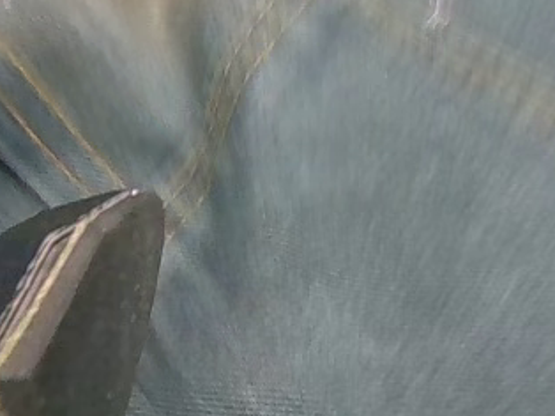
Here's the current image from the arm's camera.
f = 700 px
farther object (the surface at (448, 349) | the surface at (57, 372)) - the surface at (448, 349)
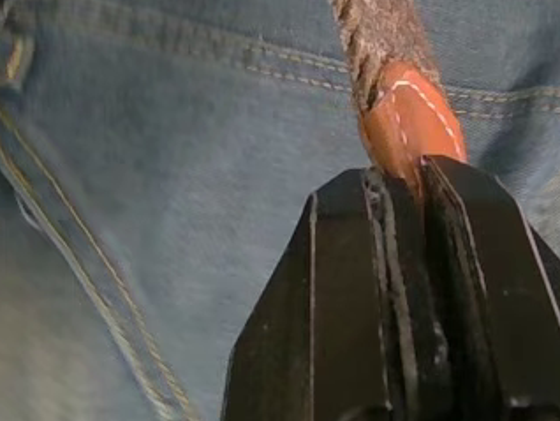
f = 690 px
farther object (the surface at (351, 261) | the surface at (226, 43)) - the surface at (226, 43)
